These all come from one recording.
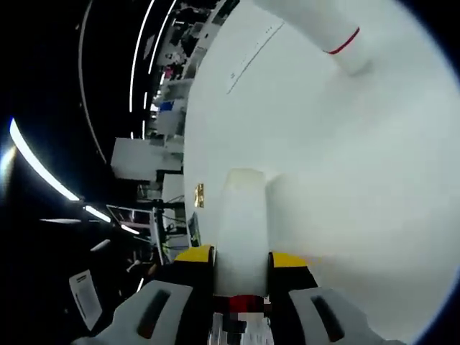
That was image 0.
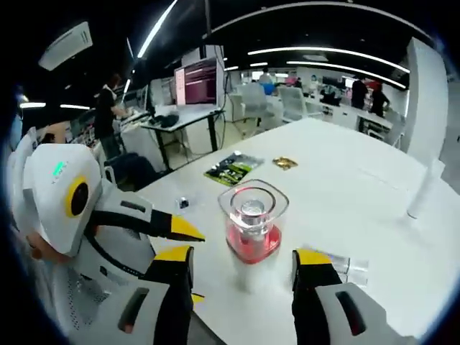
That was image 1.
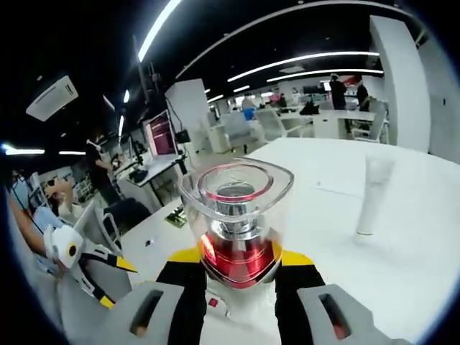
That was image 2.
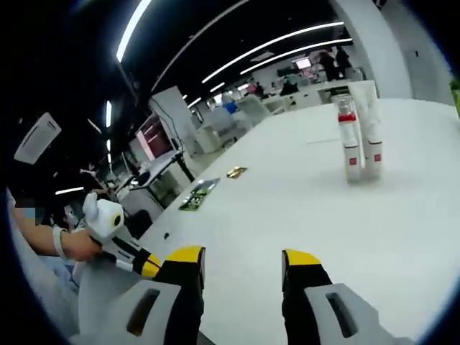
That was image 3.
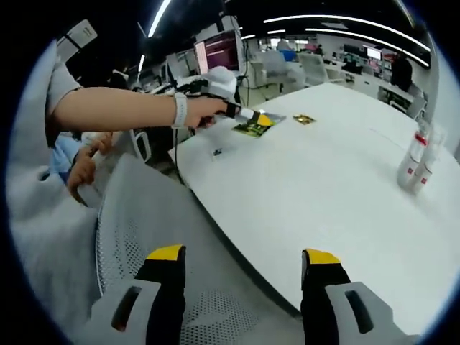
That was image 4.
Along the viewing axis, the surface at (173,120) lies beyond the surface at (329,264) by 19 cm.
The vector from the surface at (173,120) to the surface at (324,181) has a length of 33 cm.
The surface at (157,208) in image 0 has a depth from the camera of 63 cm.
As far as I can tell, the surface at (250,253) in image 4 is 21 cm from the camera.
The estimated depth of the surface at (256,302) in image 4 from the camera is 16 cm.
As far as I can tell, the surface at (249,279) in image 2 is 7 cm from the camera.
